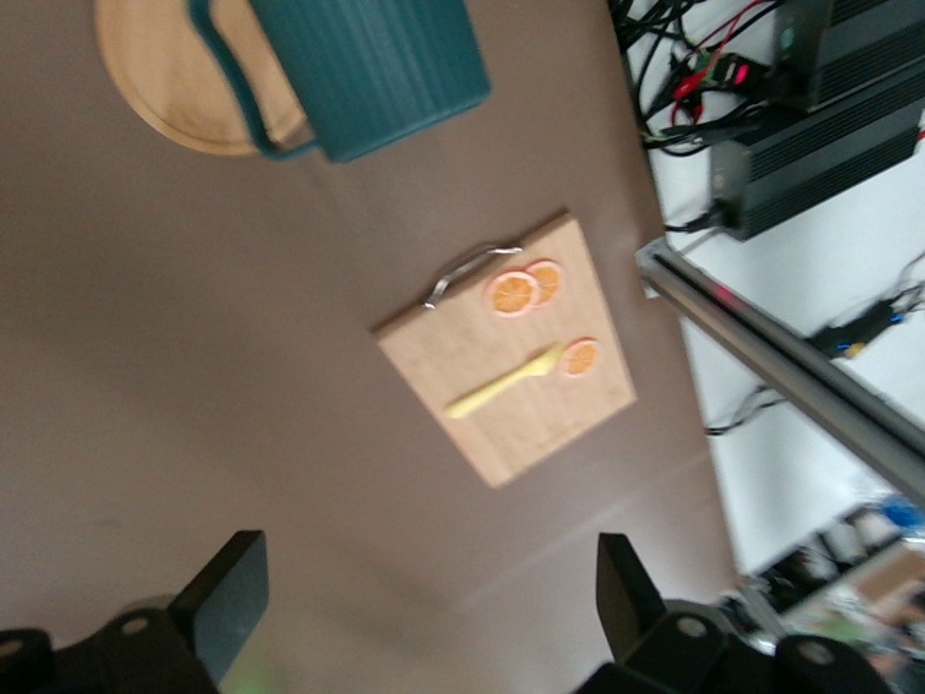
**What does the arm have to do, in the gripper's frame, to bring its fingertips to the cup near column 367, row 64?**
1.1 in left, then 6.6 in up, then 2.5 in forward.

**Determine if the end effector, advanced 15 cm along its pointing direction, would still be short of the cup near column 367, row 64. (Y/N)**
N.

